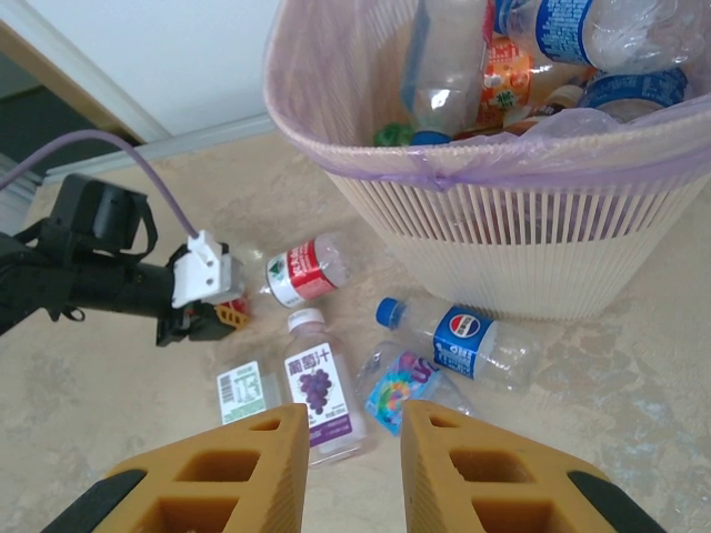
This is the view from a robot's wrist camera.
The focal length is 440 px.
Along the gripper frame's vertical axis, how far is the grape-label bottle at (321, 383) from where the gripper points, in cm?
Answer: Down 23.1 cm
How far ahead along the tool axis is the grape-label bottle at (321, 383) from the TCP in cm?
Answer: About 26.7 cm
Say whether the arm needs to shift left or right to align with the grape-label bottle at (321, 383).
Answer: Left
